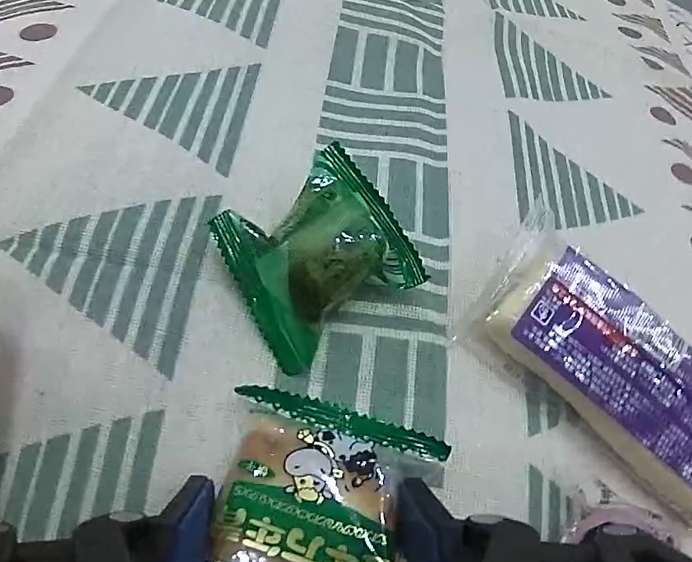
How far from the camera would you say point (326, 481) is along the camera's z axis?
0.452 ft

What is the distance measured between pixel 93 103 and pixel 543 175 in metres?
0.191

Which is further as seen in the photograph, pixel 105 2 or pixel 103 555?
pixel 105 2

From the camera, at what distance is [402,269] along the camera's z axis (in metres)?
0.192

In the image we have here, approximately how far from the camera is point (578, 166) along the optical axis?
26.8 cm

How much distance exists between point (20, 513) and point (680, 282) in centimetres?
26.7

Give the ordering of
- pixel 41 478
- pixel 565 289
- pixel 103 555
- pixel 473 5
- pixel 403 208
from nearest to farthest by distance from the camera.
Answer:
pixel 103 555 < pixel 41 478 < pixel 565 289 < pixel 403 208 < pixel 473 5

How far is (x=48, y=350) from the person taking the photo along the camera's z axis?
16.4 centimetres

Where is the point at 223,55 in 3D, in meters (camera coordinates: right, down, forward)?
(-0.053, -0.101, 0.256)

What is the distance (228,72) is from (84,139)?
7.1 cm

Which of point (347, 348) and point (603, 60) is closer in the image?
point (347, 348)

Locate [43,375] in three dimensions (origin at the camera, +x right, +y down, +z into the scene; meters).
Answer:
(-0.087, 0.026, 0.160)

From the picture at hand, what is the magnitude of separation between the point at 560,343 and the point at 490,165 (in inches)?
3.73

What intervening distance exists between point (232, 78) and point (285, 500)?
182 mm

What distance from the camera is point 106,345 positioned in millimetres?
170

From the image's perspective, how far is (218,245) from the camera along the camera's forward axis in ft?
0.614

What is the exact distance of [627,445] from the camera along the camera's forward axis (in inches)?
7.25

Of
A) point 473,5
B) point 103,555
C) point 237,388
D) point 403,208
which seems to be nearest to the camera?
point 103,555

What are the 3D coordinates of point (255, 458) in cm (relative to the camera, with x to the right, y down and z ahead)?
(-2.2, 4.2, 14.1)

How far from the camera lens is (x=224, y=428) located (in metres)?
0.166

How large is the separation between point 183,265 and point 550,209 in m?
0.150

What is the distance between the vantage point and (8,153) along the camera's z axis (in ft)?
0.654
